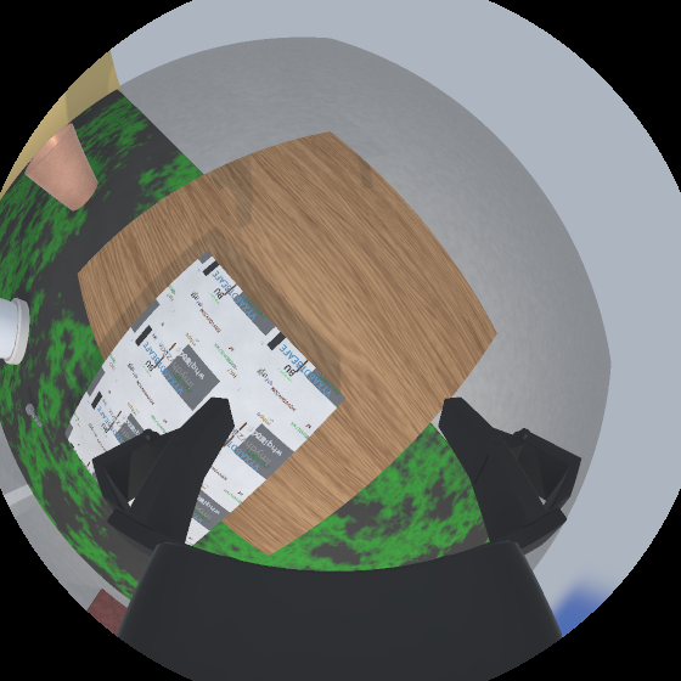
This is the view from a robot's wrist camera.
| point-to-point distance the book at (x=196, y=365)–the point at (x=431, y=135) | 92.7 inches. |
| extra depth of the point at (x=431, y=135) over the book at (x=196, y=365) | 47.1 inches. |
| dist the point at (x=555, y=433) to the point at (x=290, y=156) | 98.8 inches. |
